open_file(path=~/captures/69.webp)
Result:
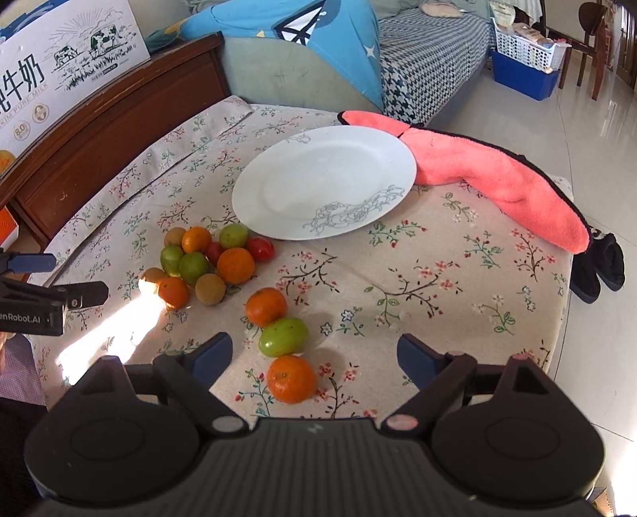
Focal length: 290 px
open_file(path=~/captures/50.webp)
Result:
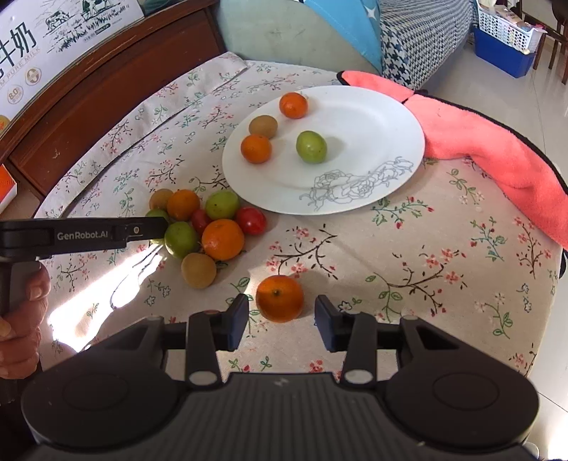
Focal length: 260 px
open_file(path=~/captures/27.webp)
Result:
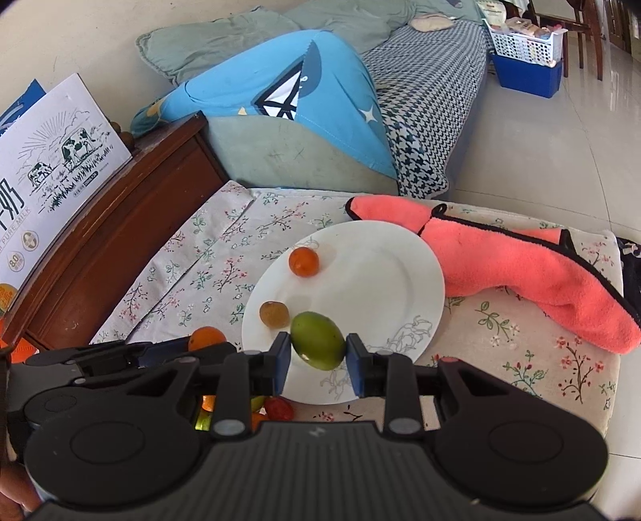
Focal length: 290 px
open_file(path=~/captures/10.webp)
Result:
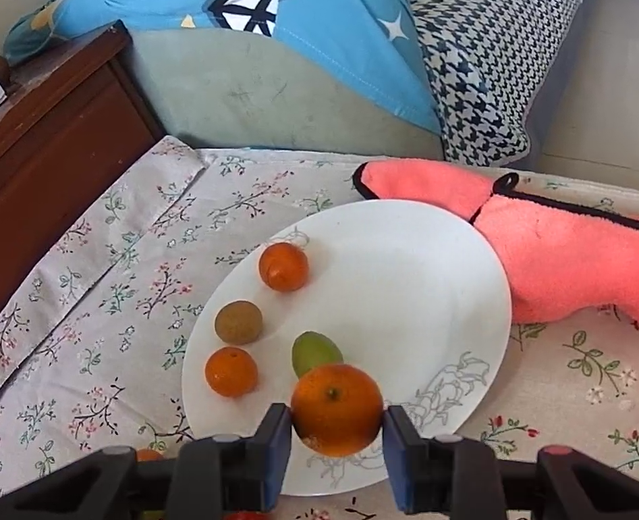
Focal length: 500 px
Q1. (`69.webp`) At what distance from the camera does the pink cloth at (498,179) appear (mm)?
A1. Approximately 247 millimetres.

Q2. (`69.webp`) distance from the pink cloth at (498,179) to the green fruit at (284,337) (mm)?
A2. Approximately 252 millimetres.

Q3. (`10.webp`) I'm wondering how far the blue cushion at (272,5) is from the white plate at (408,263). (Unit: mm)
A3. Straight line: 232 millimetres.

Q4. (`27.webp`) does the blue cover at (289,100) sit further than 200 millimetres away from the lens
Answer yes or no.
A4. yes

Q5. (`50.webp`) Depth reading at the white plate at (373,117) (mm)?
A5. Around 255 millimetres.

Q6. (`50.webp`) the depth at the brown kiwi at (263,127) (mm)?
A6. Roughly 259 millimetres from the viewpoint.

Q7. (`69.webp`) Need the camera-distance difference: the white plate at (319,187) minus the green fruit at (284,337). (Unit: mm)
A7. It's 117 millimetres farther away.

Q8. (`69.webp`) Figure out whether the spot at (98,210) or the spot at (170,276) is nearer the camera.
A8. The spot at (170,276) is closer.

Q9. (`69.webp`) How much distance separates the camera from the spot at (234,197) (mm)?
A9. About 323 millimetres.

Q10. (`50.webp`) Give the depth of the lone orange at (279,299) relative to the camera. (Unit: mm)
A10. About 145 millimetres.

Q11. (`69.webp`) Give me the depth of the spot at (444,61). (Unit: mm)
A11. About 647 millimetres.

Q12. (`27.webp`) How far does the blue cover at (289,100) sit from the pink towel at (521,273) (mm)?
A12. Around 334 millimetres, point to point.

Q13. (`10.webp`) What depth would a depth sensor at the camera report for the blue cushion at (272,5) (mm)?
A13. I'd say 365 millimetres.

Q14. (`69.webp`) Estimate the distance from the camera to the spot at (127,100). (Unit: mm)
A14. Roughly 354 millimetres.

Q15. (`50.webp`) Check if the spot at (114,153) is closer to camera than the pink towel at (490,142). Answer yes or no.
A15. no

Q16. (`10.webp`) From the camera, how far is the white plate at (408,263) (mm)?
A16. Close to 312 millimetres.

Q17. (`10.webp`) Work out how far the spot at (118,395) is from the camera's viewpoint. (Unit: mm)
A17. 332 millimetres.

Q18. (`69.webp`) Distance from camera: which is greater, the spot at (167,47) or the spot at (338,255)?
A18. That would be the spot at (167,47).

